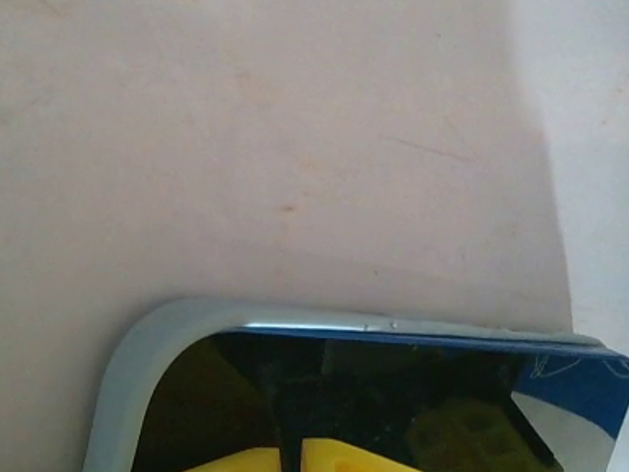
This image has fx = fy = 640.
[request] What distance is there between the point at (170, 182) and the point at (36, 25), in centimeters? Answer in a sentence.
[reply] In the real scene, the point at (170, 182) and the point at (36, 25) are separated by 2.7 centimetres, point to point.
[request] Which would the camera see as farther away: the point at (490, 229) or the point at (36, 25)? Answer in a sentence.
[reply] For the point at (490, 229) versus the point at (36, 25), the deeper object is the point at (490, 229).
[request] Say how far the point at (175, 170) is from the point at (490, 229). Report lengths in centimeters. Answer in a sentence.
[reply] As the crow flies, the point at (175, 170) to the point at (490, 229) is 8.4 centimetres.
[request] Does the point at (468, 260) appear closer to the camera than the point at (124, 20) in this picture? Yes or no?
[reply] No.
